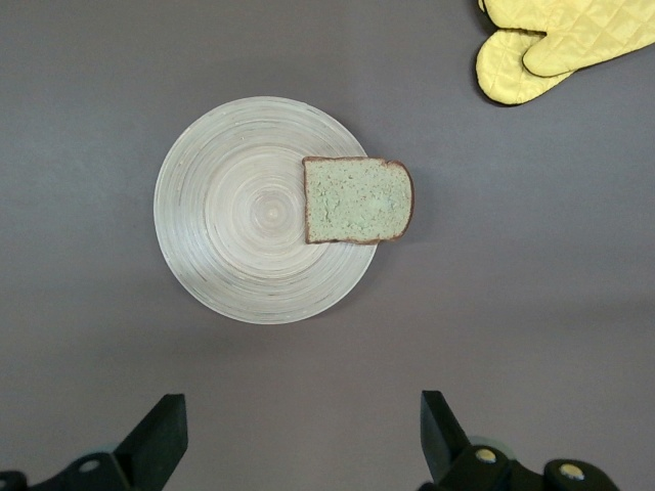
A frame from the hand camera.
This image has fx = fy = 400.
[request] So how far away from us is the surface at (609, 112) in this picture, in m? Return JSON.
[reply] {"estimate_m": 0.537}
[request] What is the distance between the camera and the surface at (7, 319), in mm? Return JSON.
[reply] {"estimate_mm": 582}
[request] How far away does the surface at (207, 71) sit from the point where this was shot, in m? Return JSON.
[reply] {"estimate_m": 0.542}
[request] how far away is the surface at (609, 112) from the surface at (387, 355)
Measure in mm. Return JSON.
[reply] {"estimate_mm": 457}
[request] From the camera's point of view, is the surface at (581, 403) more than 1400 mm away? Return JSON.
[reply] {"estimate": false}
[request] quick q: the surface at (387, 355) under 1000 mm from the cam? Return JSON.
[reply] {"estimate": true}
